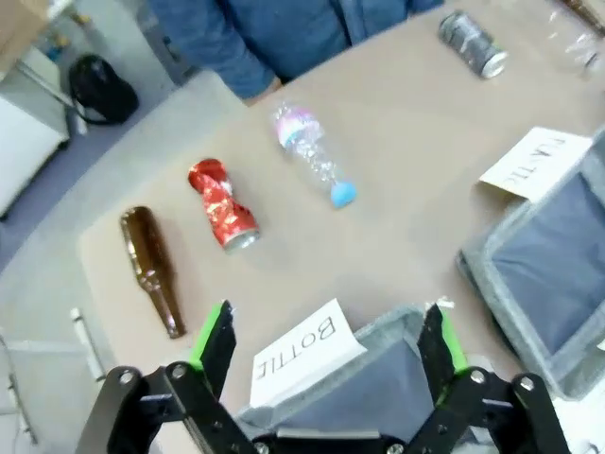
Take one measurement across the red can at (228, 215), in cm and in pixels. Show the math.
Real size ~ 13.2 cm
Opposite edges: (201, 161), (244, 247)
Size in the image = sqrt((244 - 201)**2 + (247 - 161)**2) = 96 px
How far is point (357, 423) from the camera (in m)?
0.37
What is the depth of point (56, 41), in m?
2.03
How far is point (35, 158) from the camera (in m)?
1.74
